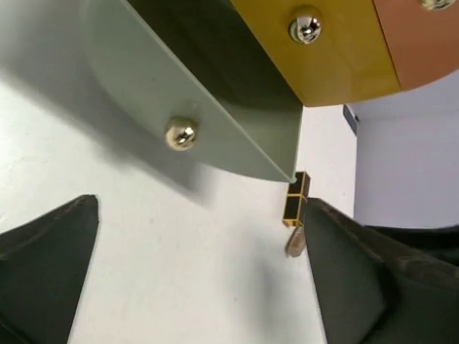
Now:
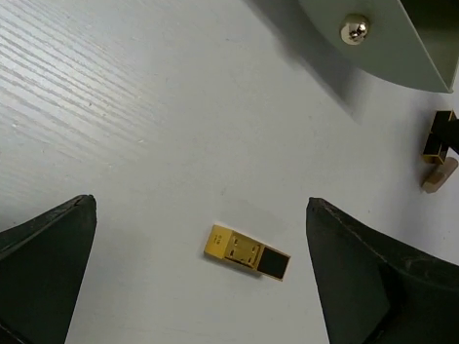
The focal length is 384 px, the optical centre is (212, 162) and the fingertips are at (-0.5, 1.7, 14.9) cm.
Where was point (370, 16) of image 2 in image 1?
[197, 117]
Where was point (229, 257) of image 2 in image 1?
out of view
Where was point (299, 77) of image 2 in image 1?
[132, 179]
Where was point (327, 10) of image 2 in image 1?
[149, 109]
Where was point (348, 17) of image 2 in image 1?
[172, 119]
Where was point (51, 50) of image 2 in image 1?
out of view
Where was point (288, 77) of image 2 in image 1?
[116, 183]
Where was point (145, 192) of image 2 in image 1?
out of view
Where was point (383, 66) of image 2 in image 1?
[221, 161]
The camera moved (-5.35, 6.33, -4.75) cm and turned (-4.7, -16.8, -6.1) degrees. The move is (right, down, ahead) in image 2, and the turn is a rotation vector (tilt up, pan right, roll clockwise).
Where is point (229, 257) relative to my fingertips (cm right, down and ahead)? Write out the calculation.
Match in image 1: out of view, so can't triangulate
Depth: about 28.4 cm
Right of the camera = (x - centre x) * depth / focal length = (229 - 212) * 28.4 / 384 = 1.3 cm
Down from the camera = (y - centre y) * depth / focal length = (257 - 162) * 28.4 / 384 = 7.0 cm
From the fingertips = (right, down, depth) - fingertips = (1.3, 7.0, 28.4) - (-0.5, 1.7, 14.9) = (1.8, 5.3, 13.5) cm
Between the fingers? no
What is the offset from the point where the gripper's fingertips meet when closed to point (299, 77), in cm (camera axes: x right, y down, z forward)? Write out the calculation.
Match in image 1: (132, 179)
Lens distortion: small
Without the rotation = (132, 179) rotated by (4.7, 16.8, 6.1) degrees = (246, 145)
Disparity in y = 145 - 77 = 68 px
Pixels from centre = 145 - 162 = -17 px
Depth = (focal length * move down - pixels from centre * move ahead) / disparity = (384 * 6.33 - (-17) * (-4.75)) / 68 = (2430.72 - 80.75) / 68 = 2349.97 / 68 = 34.6 cm
Right of the camera = (x - centre x) * depth / focal length = (299 - 212) * 34.6 / 384 = 7.8 cm
Down from the camera = (y - centre y) * depth / focal length = (77 - 162) * 34.6 / 384 = -7.7 cm
From the fingertips = (right, down, depth) - fingertips = (7.8, -7.7, 34.6) - (-0.5, 1.7, 14.9) = (8.3, -9.4, 19.7) cm
Between the fingers? no
